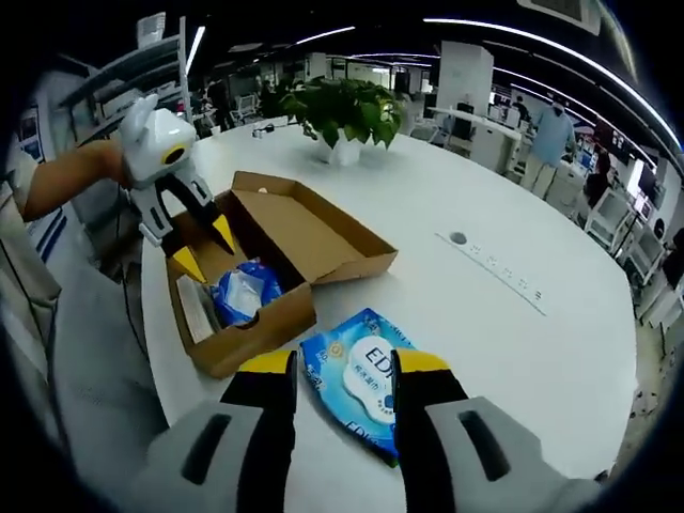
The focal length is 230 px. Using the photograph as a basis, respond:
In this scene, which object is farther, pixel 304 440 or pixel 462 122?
pixel 462 122

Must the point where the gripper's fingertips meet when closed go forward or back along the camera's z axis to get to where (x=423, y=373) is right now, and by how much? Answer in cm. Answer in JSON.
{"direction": "back", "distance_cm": 4.9}

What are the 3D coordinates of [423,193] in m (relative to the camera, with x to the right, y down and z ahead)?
(0.214, -0.155, 0.557)

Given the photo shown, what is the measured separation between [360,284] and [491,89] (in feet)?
19.609

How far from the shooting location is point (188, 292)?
9.66 inches

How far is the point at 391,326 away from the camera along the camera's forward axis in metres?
0.248

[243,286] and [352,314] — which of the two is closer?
[243,286]

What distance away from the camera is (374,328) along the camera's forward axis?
9.86 inches

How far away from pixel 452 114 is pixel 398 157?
291.6 centimetres

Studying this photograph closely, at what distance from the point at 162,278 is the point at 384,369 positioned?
425 millimetres

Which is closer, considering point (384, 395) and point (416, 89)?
point (384, 395)

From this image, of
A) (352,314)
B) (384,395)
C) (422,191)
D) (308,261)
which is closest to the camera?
(384,395)

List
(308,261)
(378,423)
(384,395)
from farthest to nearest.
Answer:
(308,261), (384,395), (378,423)

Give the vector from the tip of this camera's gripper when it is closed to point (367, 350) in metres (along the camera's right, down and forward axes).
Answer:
(0.015, 0.051, 0.100)

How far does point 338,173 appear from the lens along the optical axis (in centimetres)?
63.6

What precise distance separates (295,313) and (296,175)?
1.619 feet

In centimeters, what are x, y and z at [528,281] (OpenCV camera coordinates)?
(37.0, 5.8, 33.4)

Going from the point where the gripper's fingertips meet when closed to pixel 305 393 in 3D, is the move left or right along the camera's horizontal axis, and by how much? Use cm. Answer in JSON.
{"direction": "left", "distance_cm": 5.5}

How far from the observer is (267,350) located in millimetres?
251

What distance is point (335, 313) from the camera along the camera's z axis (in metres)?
0.305

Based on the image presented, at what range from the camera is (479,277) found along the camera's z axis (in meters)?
0.348

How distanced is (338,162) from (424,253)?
44.0 cm

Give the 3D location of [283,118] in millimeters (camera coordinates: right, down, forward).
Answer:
(-448, -1016, 1447)

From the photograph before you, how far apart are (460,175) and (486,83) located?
5.132 metres

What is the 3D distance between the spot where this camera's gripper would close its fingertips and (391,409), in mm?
115

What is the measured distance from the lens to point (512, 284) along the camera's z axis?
33.1 centimetres

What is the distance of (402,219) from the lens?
46.9 centimetres
